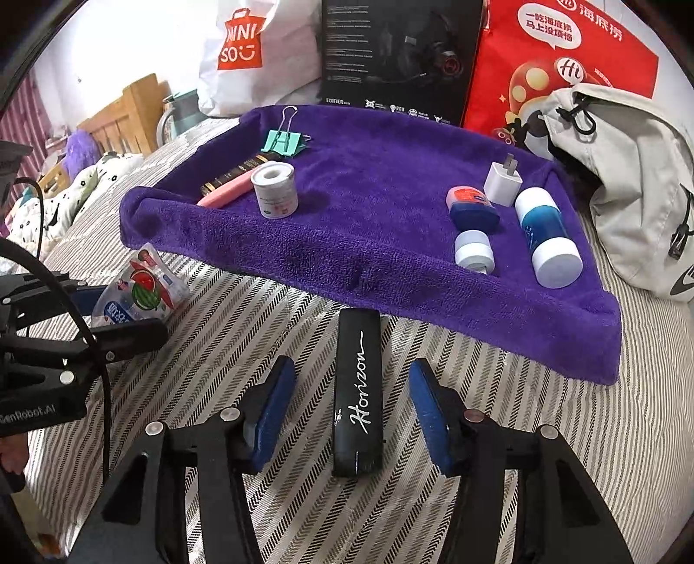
(1) I need to know: is the black case @ 358,391 over 0.05 m from the camera? Write 1 for yes and 0 for no.
Solution: 1
(2) Checking: how far is pixel 381,79 from my camera right now?
Solution: 0.267 m
(3) what depth is pixel 178,431 at
Solution: 0.065 m
